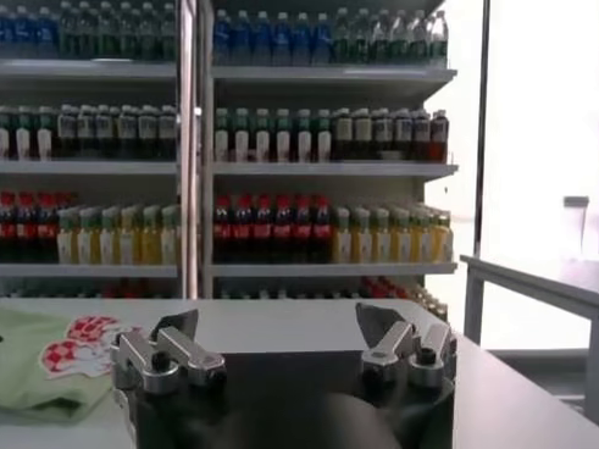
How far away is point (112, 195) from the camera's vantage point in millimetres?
1663

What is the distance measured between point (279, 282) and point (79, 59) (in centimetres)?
111.5

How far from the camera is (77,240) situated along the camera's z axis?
1351mm

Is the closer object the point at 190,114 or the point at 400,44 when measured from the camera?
the point at 190,114

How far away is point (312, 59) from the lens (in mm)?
1476

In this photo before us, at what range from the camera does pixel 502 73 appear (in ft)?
6.586

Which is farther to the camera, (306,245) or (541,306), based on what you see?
(541,306)

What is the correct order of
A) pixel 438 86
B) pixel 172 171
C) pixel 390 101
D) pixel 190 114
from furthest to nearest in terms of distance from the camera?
pixel 390 101
pixel 438 86
pixel 172 171
pixel 190 114

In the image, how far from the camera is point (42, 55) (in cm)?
136.8

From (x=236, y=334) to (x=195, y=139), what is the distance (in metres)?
0.875

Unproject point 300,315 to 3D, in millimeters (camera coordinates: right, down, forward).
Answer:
(1, 142, 632)

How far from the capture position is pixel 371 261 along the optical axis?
147.0 cm

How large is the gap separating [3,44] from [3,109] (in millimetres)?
225

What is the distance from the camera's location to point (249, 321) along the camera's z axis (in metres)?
0.597

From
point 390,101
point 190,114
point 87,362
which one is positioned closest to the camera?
point 87,362

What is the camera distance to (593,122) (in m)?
2.109

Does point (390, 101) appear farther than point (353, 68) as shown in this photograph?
Yes

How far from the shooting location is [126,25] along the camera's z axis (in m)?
1.373

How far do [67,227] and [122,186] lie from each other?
360mm

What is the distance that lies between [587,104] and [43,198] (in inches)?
98.83

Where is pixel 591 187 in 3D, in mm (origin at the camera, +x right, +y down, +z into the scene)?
(1467, -187, 2142)

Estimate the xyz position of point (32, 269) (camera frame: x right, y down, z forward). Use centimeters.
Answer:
(-91.4, 15.2, 131.0)

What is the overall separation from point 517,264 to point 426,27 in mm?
886
